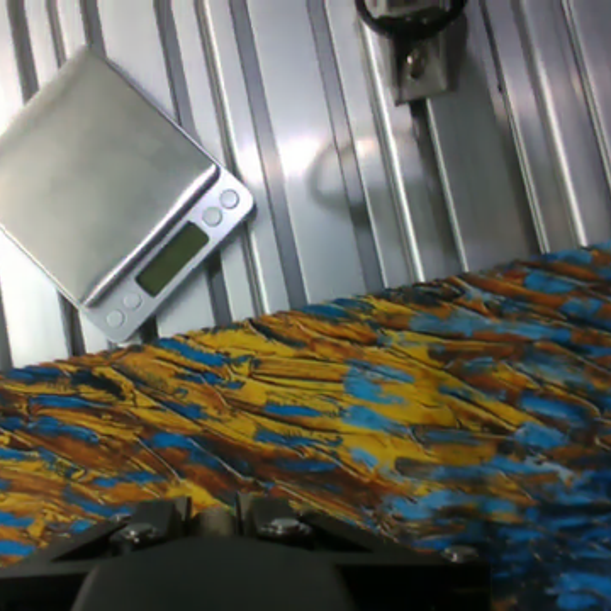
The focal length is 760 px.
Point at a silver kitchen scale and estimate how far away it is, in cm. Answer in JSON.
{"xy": [97, 185], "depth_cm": 38.9}
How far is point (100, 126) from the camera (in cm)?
39.0
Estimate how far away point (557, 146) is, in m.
0.384
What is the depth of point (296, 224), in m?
0.394
